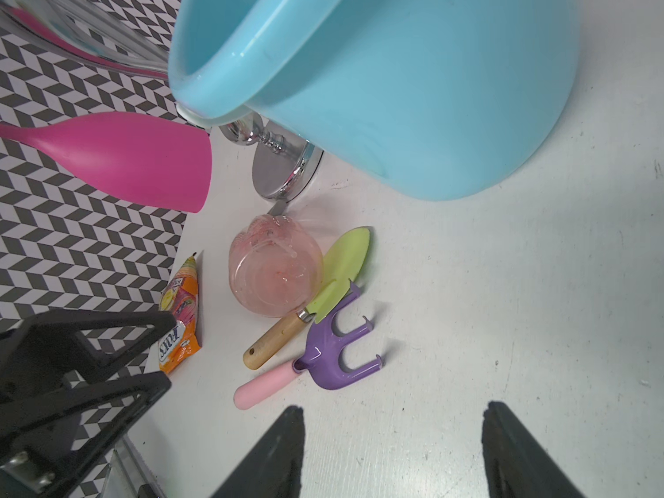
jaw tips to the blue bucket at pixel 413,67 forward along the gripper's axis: 6.5 centimetres
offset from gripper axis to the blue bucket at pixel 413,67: right: 1.0 centimetres, then up: 9.3 centimetres
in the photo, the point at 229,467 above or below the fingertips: below
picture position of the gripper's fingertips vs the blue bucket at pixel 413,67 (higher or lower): lower
